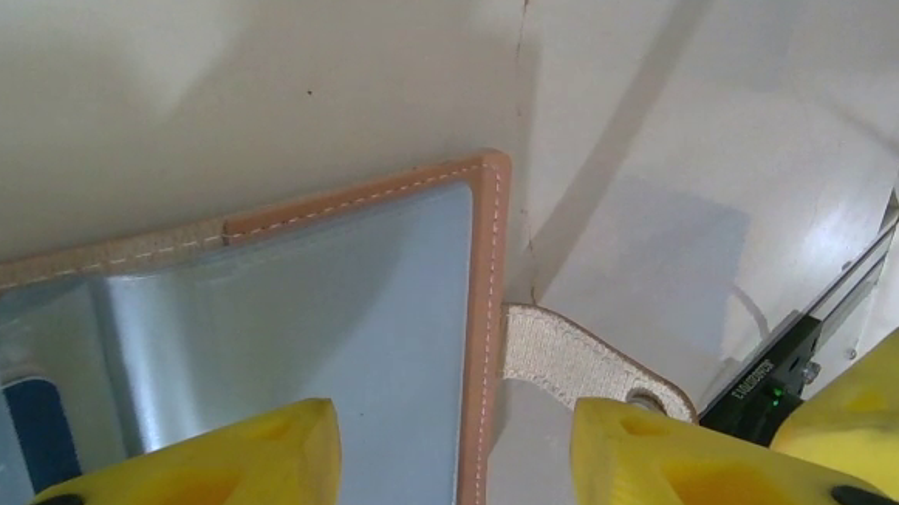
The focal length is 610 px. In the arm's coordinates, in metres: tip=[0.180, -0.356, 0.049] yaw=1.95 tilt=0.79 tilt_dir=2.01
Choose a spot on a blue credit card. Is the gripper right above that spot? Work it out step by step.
Blue credit card: at (3, 451)
Where the gripper would land: (376, 372)
Error right in the picture ~ -0.051 m
Error up in the picture ~ 0.018 m (as if seen from straight overhead; perspective puts the point's pixel below the landing spot)
Picture right, in the arm's axes = (cos(yaw), sin(yaw)) = (cos(1.95), sin(1.95)) = (-0.370, 0.929)
Picture up, in the arm's axes = (-sin(yaw), cos(yaw)) = (-0.929, -0.370)
Move = error right * picture right + error up * picture up = -0.051 * (-0.370, 0.929) + 0.018 * (-0.929, -0.370) = (0.002, -0.054) m
New position = tip + move = (0.180, -0.356) + (0.002, -0.054) = (0.182, -0.410) m
Length of the move = sqrt(0.002**2 + (-0.054)**2) = 0.054 m
Lined up (within 0.02 m)? 0.054 >= 0.02, so no
